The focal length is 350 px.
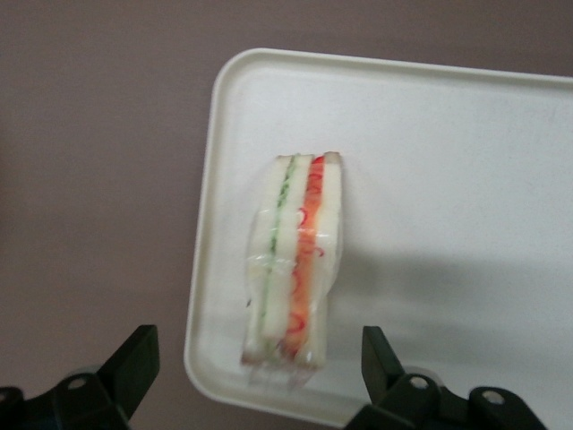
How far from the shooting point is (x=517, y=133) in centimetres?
23.5

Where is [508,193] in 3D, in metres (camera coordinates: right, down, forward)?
(0.152, -0.018, 0.239)

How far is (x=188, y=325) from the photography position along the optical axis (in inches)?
10.67

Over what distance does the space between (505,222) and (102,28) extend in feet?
1.10

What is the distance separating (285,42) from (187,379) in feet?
0.91

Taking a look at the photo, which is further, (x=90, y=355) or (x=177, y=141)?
(x=90, y=355)

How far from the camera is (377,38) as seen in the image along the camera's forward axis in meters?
0.24

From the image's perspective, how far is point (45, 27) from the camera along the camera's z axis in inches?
10.89

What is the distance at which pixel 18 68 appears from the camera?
0.928 ft

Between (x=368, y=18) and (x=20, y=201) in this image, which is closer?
(x=368, y=18)

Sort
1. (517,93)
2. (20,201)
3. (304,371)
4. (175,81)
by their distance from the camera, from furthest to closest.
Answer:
(20,201) → (175,81) → (517,93) → (304,371)

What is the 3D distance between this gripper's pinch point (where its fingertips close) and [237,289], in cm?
11.2

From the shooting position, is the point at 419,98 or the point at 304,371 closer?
the point at 304,371

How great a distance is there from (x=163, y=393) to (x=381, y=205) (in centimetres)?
23.7

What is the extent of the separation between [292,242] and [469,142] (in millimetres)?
151

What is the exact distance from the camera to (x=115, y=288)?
0.949 feet

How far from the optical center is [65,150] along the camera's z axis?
0.28 meters

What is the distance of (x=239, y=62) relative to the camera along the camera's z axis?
0.25 m

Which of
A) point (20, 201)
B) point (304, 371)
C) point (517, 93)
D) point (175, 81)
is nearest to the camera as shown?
point (304, 371)

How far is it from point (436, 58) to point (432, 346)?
0.672ft

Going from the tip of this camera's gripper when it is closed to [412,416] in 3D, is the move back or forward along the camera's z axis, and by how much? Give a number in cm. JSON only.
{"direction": "back", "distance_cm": 7.4}

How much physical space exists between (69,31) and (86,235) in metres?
0.16

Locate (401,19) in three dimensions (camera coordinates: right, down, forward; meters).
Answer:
(0.078, -0.139, 0.239)

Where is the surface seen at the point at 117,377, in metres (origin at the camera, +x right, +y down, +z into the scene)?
(-0.056, 0.052, 0.113)

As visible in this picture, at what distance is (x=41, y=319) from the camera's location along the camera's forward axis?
30.2 cm

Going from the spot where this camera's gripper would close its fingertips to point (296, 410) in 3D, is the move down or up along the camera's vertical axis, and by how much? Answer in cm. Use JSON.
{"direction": "down", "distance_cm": 9.7}

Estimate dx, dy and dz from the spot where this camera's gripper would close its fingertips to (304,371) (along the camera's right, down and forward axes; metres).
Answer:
(0.020, 0.024, 0.011)
